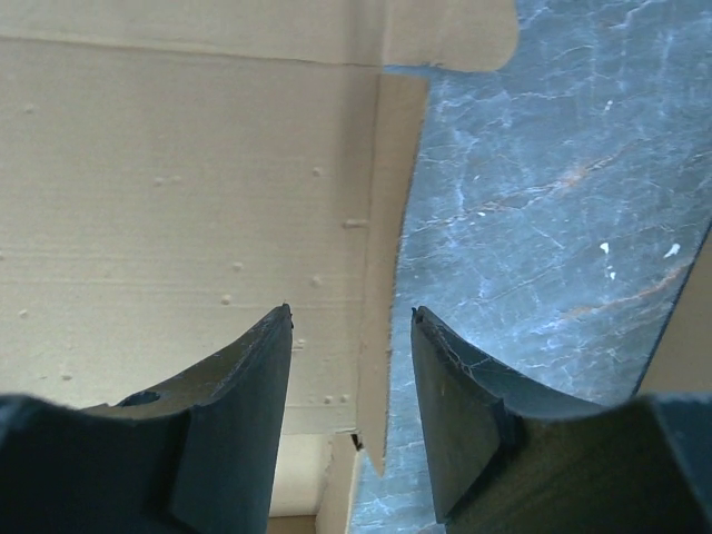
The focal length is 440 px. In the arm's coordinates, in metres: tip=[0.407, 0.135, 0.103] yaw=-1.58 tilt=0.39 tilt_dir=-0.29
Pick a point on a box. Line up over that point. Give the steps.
Box: pixel (206, 156)
Spot straight below the gripper: (334, 232)
Offset right in the image: about -0.057 m
Offset up in the image: about 0.034 m
Image right, in the arm's axes = (cos(yaw), sin(yaw)) = (cos(-1.58), sin(-1.58)) = (-0.009, -1.000)
Image up, in the arm's axes = (-sin(yaw), cos(yaw)) = (1.000, -0.009)
Move = offset right * image right + offset up * image up = -0.057 * (-0.009, -1.000) + 0.034 * (1.000, -0.009) = (0.035, 0.057) m
Target = tip + move = (0.407, 0.135) + (0.035, 0.057) = (0.442, 0.192) m
Length of the move = sqrt(0.035^2 + 0.057^2) = 0.067 m
Lined up already (within 0.02 m)? 0.067 >= 0.02, so no
